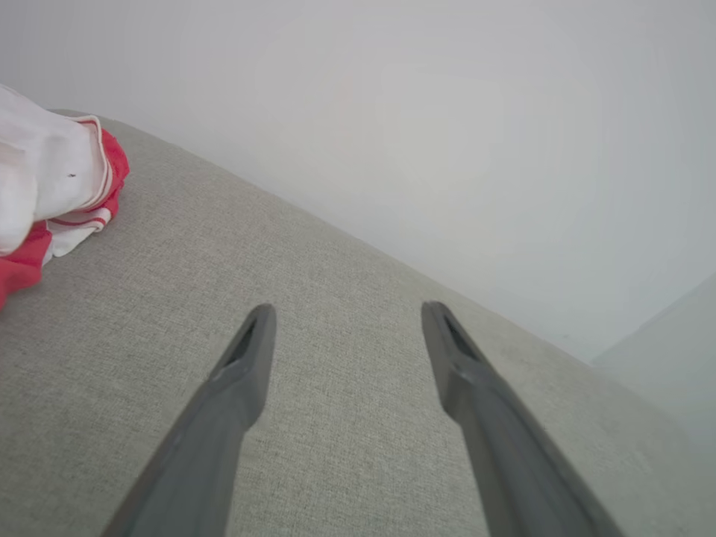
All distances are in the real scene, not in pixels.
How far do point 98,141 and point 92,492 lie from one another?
208 mm

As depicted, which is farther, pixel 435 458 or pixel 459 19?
pixel 459 19

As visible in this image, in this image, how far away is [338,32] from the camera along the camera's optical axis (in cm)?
46.5

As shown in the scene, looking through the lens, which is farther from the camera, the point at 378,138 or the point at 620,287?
the point at 620,287

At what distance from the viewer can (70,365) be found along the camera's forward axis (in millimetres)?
187

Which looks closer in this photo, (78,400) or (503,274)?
(78,400)

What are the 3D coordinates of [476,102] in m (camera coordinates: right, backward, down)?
(0.169, -0.515, -0.237)

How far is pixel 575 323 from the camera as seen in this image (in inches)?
30.68

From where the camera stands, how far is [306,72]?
495 millimetres

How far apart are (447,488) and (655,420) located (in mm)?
345

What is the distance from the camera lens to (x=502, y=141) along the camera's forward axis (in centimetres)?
54.9

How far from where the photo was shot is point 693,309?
2.390ft

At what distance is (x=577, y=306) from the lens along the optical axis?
2.463 ft

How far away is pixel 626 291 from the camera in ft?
2.376

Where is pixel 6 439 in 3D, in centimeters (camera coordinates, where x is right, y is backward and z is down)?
(-15.7, -15.4, 7.7)

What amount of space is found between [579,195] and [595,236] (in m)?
0.098

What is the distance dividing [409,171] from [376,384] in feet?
1.305

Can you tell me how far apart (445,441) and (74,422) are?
0.220 meters

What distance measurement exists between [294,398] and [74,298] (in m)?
0.146

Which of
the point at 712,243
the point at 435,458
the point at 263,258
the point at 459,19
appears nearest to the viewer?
the point at 435,458

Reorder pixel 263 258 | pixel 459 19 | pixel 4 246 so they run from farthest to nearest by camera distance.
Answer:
pixel 459 19
pixel 263 258
pixel 4 246

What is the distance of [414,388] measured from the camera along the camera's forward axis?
28.0 centimetres

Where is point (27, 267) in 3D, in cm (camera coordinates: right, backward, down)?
(-17.3, -18.2, 0.0)
